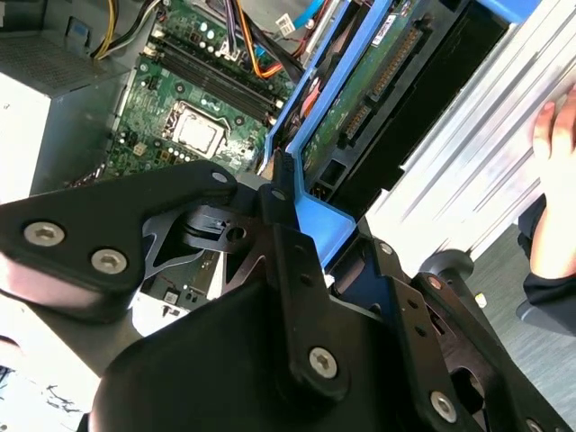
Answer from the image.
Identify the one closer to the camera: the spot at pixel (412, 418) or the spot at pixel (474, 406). The spot at pixel (412, 418).
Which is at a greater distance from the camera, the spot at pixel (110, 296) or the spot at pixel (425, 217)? The spot at pixel (425, 217).
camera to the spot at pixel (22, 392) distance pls 186.7 cm.
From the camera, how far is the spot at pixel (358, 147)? 12.9 cm.
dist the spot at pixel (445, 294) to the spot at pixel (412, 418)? 5.7 cm.
